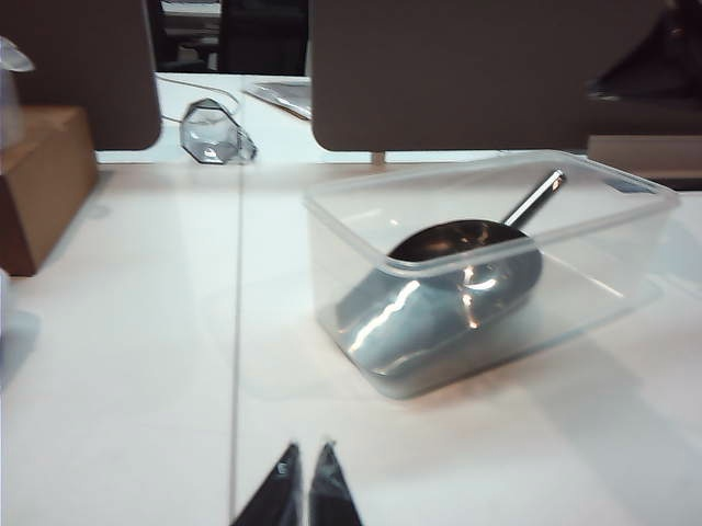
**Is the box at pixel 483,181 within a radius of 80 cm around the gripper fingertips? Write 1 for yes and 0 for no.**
1

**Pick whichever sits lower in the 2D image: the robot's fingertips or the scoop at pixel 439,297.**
In the 2D image, the robot's fingertips appear lower than the scoop at pixel 439,297.

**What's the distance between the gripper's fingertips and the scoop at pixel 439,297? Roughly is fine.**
21 cm, roughly.

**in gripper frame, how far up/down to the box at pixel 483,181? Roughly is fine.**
Move the gripper 7 cm down.

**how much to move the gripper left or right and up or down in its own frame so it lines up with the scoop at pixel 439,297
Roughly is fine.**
It's 6 cm right and 8 cm down.

